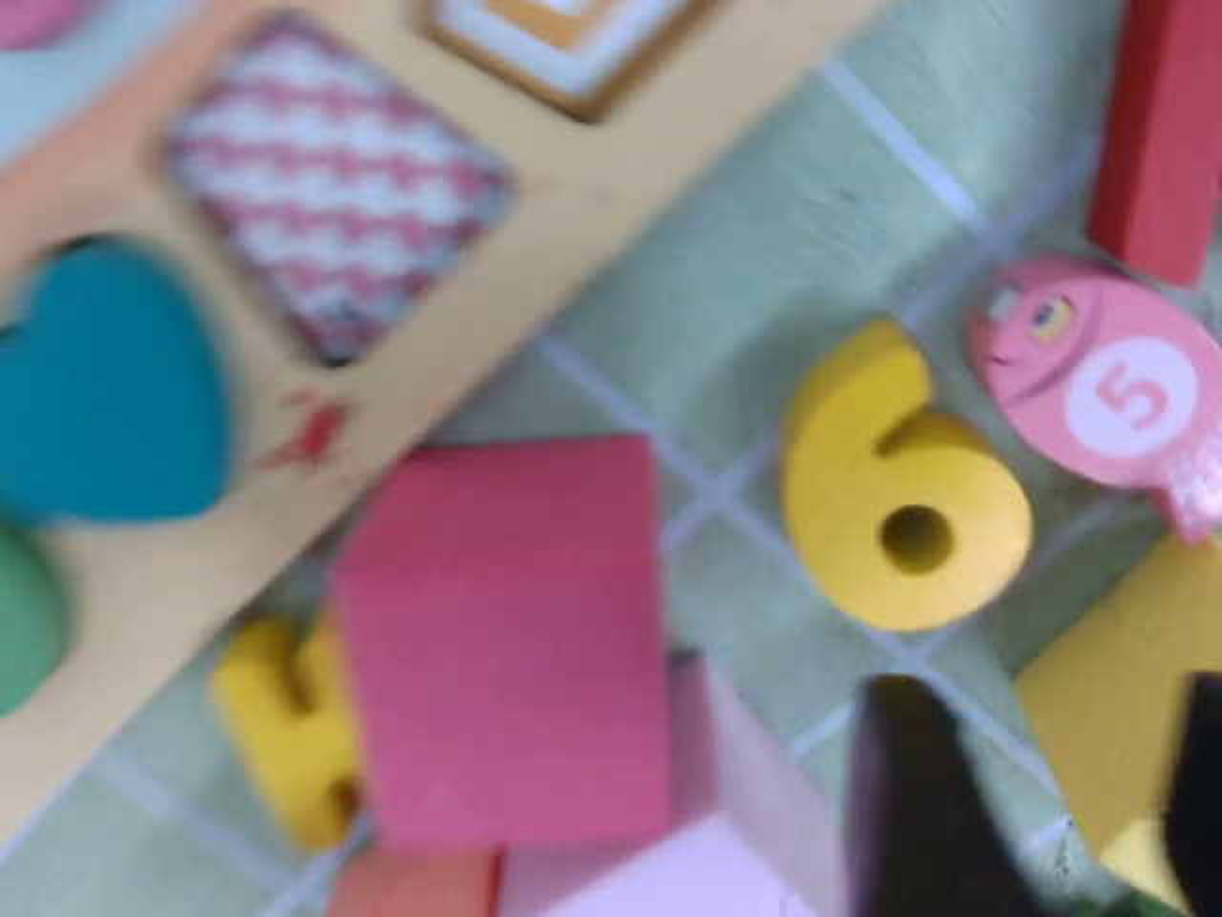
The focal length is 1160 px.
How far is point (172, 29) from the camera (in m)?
0.133
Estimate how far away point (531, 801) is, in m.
0.136
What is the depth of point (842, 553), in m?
0.147
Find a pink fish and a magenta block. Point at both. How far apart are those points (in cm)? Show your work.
Pink fish: at (1119, 394), depth: about 13.2 cm
Magenta block: at (506, 640), depth: about 12.7 cm
Difference in the image plane: about 7.4 cm
Depth difference = 13.2 - 12.7 = 0.5 cm
Distance = sqrt(difference in the image plane^2 + depth difference^2) = sqrt(7.4^2 + 0.5^2) = 7.4 cm
